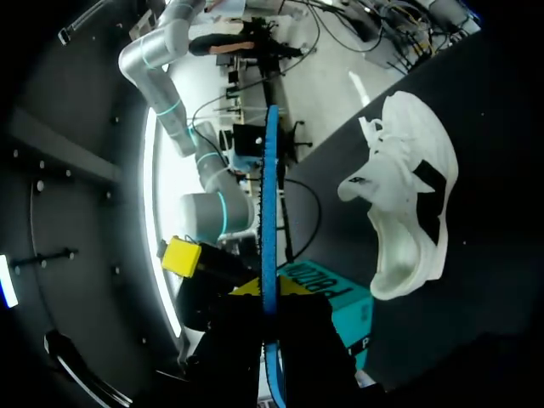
Between the spot at 157,225 and the spot at 143,159, the lens is nearest to the spot at 143,159.
In this photo, of the spot at 175,329 and the spot at 276,99, the more distant one is the spot at 276,99.
Of the spot at 239,81 and the spot at 329,70, the one nearer the lens is the spot at 329,70.
The picture puts the spot at 155,165 at a depth of 286 centimetres.
